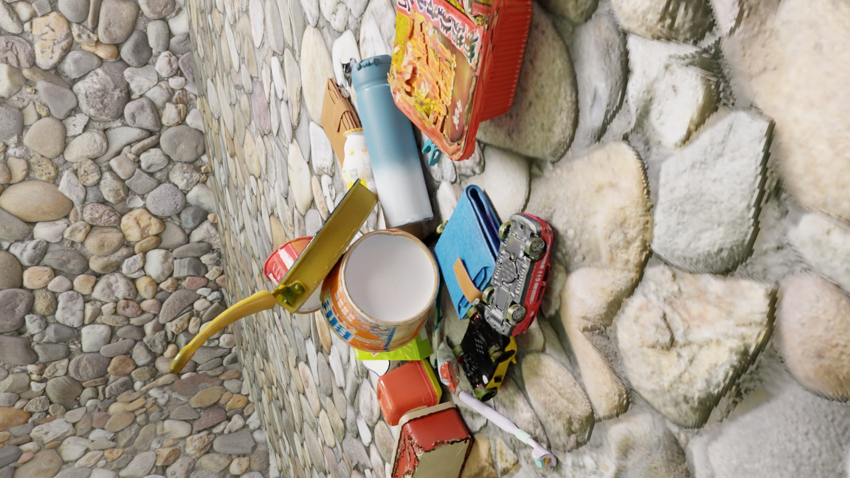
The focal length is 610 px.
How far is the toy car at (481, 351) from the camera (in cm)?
68.2
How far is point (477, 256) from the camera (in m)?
0.663
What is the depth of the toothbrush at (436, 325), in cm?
81.7
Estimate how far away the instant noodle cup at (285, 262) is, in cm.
123.1
